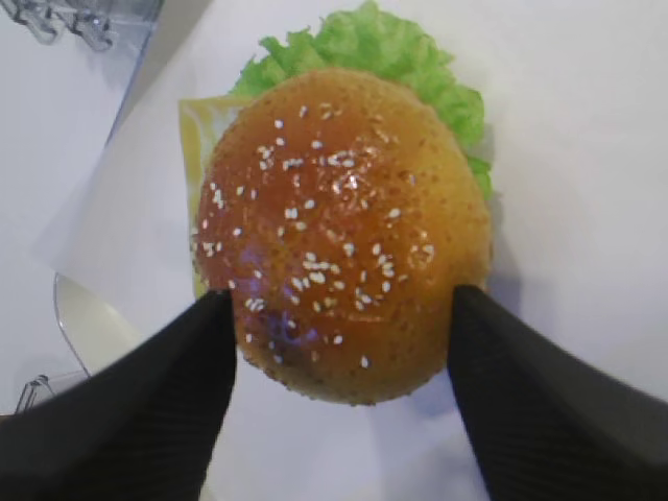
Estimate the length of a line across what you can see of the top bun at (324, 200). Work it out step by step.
Actual size: about 8.5 cm
Opposite edges: (267, 92), (422, 383)
Size in the image = sqrt((422 - 267)^2 + (383 - 92)^2) = 330 px
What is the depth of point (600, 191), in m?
0.155
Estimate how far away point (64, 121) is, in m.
0.317
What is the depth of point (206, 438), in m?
0.101
